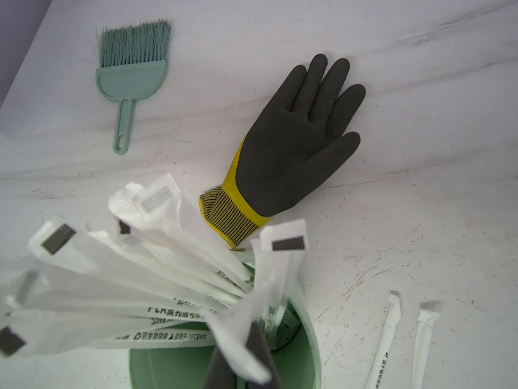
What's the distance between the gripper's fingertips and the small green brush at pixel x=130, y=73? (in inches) 15.2
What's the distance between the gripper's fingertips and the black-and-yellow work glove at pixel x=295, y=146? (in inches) 8.6
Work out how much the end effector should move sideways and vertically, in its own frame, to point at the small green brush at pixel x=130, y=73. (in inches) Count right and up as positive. (-6.6, 3.7)
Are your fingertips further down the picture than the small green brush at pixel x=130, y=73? yes
